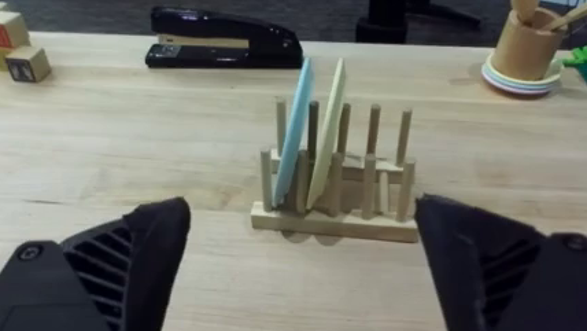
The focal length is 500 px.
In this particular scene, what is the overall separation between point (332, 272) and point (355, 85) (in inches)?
10.39

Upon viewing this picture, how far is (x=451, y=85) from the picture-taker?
0.559 meters

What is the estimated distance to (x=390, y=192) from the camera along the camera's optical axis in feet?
1.389

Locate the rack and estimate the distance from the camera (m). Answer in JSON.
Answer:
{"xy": [335, 212], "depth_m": 0.380}

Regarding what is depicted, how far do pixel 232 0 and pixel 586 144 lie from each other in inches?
111.27

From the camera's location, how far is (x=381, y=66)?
594mm

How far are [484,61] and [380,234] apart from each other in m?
0.332

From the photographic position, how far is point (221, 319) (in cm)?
32.9

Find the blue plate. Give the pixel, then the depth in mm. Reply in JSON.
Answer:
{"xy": [294, 136], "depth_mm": 334}

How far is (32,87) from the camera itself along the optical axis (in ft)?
1.845

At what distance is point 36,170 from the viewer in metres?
0.449

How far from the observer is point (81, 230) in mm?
393

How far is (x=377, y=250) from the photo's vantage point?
0.374 m

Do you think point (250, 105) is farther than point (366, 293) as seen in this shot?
Yes

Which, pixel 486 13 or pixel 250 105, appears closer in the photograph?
pixel 250 105

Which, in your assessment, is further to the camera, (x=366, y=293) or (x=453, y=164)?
(x=453, y=164)

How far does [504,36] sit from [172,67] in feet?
1.222

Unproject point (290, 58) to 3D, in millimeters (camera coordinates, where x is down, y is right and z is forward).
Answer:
(-124, -4, 583)

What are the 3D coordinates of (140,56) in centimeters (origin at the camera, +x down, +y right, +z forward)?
(-13.2, -18.7, 61.6)
